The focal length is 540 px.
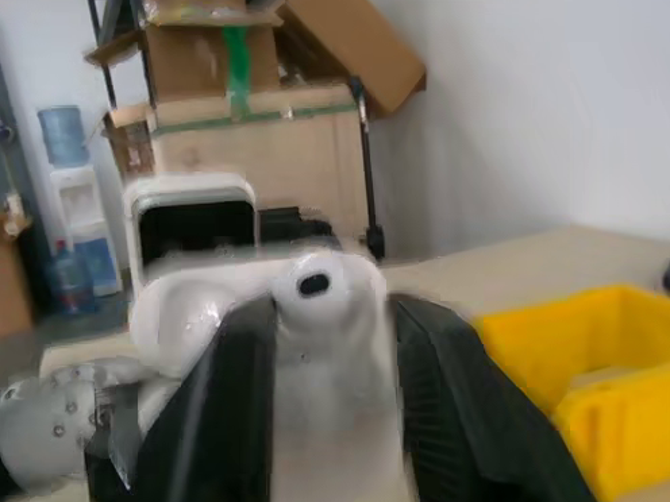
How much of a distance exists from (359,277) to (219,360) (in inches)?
1.51

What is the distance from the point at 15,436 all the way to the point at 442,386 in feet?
0.838

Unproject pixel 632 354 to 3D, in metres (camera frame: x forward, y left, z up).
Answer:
(0.436, -0.239, -0.083)

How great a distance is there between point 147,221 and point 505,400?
14.3 cm

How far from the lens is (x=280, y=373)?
103 mm

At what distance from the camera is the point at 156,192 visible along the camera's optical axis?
17.6cm

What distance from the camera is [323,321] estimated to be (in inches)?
3.93

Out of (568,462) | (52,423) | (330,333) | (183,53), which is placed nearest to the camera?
(568,462)

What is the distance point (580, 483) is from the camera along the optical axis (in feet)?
0.192

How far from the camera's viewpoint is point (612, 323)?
441 millimetres

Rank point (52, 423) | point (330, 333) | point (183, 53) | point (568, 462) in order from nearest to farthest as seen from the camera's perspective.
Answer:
1. point (568, 462)
2. point (330, 333)
3. point (52, 423)
4. point (183, 53)

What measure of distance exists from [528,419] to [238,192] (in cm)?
13.8

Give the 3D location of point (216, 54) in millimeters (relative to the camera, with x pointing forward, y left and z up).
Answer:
(983, 218, 360)

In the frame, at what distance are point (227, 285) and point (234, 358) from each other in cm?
4.8

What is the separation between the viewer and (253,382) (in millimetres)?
67

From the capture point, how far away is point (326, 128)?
3.454 ft

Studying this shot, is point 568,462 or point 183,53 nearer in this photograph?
point 568,462

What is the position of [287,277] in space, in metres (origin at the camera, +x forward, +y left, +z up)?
(0.100, 0.009, -0.005)

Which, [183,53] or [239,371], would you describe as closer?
[239,371]

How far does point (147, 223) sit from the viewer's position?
0.583 feet

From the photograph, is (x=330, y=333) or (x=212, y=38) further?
(x=212, y=38)

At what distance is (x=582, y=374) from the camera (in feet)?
1.415
